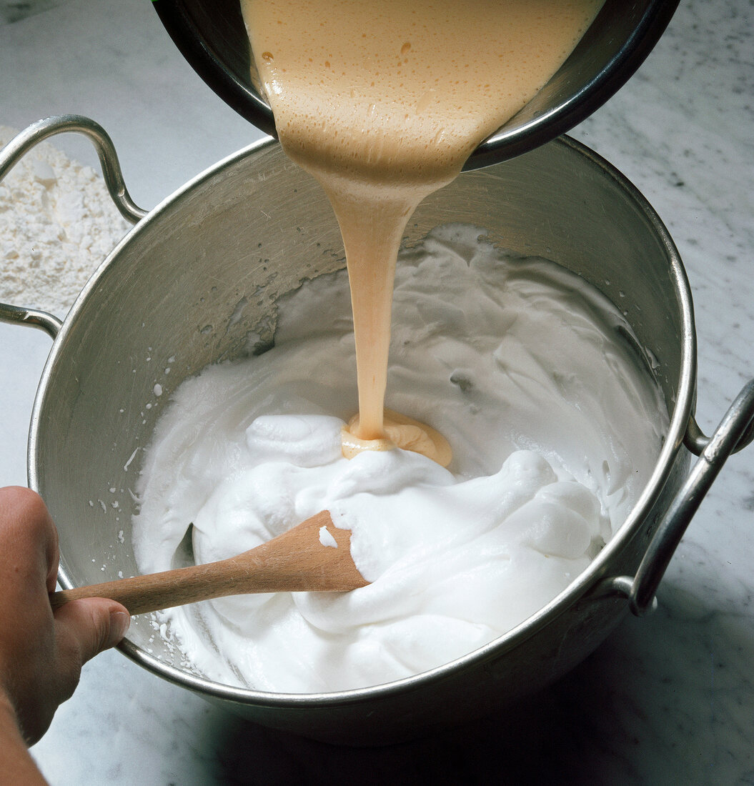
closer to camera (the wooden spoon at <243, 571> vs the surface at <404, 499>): wooden spoon at <243, 571>
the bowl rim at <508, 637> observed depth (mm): 519
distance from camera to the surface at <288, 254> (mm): 780
